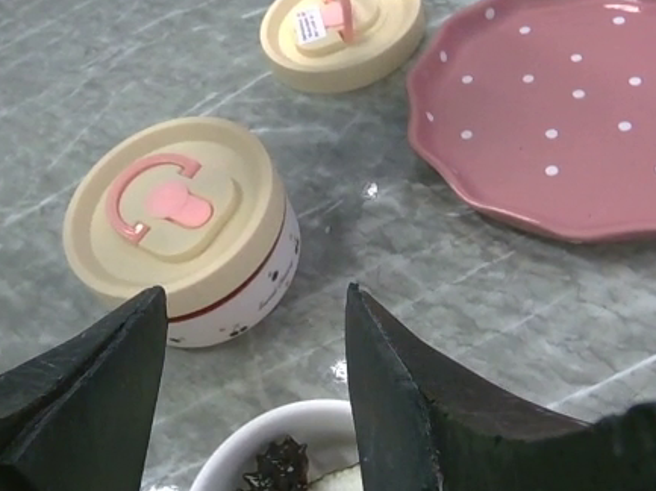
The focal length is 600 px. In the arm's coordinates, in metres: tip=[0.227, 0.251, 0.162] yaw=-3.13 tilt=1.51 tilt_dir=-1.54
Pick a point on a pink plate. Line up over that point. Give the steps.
Pink plate: pixel (581, 99)
Spot straight below the gripper: (373, 461)
Gap right in the picture ≈ 0.135 m
Gap up in the picture ≈ 0.179 m
Picture right, in the arm's axes = (cos(yaw), sin(yaw)) = (cos(-3.13), sin(-3.13)) = (-1.000, -0.012)
Picture up, in the arm's axes = (-sin(yaw), cos(yaw)) = (0.012, -1.000)
Move = gap right * picture right + gap up * picture up = 0.135 * (-1.000, -0.012) + 0.179 * (0.012, -1.000) = (-0.133, -0.181) m
Target = tip + move = (0.227, 0.251) + (-0.133, -0.181) = (0.094, 0.070) m
Distance to move = sqrt((-0.133)^2 + (-0.181)^2) = 0.225 m
Lined up to begin with (within 0.02 m)? 0.225 >= 0.02, so no
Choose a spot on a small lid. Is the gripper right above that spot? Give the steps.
Small lid: pixel (179, 209)
Spot straight below the gripper: (373, 461)
Gap right in the picture ≈ -0.074 m
Gap up in the picture ≈ 0.109 m
Picture right, in the arm's axes = (cos(yaw), sin(yaw)) = (cos(-3.13), sin(-3.13)) = (-1.000, -0.012)
Picture up, in the arm's axes = (-sin(yaw), cos(yaw)) = (0.012, -1.000)
Move = gap right * picture right + gap up * picture up = -0.074 * (-1.000, -0.012) + 0.109 * (0.012, -1.000) = (0.075, -0.108) m
Target = tip + move = (0.227, 0.251) + (0.075, -0.108) = (0.302, 0.143) m
Distance to move = sqrt(0.075^2 + (-0.108)^2) = 0.131 m
Lined up (within 0.02 m)? 0.131 >= 0.02, so no
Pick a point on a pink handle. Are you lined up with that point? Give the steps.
Pink handle: pixel (132, 232)
Spot straight below the gripper: (373, 461)
Gap right in the picture ≈ -0.099 m
Gap up in the picture ≈ 0.101 m
Picture right, in the arm's axes = (cos(yaw), sin(yaw)) = (cos(-3.13), sin(-3.13)) = (-1.000, -0.012)
Picture up, in the arm's axes = (-sin(yaw), cos(yaw)) = (0.012, -1.000)
Move = gap right * picture right + gap up * picture up = -0.099 * (-1.000, -0.012) + 0.101 * (0.012, -1.000) = (0.100, -0.100) m
Target = tip + move = (0.227, 0.251) + (0.100, -0.100) = (0.327, 0.151) m
Distance to move = sqrt(0.100^2 + (-0.100)^2) = 0.141 m
Lined up (within 0.02 m)? 0.141 >= 0.02, so no
